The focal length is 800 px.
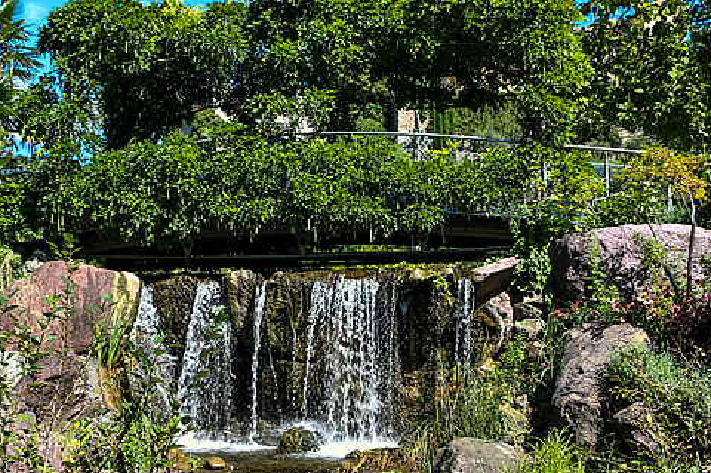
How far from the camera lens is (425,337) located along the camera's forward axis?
12219 mm

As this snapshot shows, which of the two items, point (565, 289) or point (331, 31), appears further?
point (331, 31)

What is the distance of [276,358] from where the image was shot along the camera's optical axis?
12.7 meters

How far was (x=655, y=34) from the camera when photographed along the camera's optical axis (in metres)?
17.2

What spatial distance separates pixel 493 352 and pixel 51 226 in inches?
404

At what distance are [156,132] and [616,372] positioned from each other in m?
13.4

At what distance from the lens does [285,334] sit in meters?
12.8

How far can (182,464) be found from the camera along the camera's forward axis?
992 cm

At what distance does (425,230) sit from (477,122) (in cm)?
1193

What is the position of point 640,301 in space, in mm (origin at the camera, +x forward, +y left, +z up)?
(9986, -3576, -821)

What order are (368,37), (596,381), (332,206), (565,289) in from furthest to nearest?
1. (368,37)
2. (332,206)
3. (565,289)
4. (596,381)

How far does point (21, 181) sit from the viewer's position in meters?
17.5

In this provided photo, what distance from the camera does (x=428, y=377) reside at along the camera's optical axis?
11975mm

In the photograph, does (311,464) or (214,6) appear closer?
(311,464)

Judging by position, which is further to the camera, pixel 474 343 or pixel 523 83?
pixel 523 83

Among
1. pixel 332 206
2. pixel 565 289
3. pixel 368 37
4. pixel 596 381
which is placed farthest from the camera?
pixel 368 37

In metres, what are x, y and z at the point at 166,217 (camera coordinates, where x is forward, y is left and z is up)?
(15.52, 3.62, 0.36)

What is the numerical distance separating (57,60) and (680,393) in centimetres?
1602

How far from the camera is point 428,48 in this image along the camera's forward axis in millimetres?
17276

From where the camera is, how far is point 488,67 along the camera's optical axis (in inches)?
708

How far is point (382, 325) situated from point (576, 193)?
3868 mm

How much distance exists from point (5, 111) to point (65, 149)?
15.6ft

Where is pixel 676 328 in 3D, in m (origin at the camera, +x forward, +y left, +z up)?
(9.37, -3.78, -1.09)
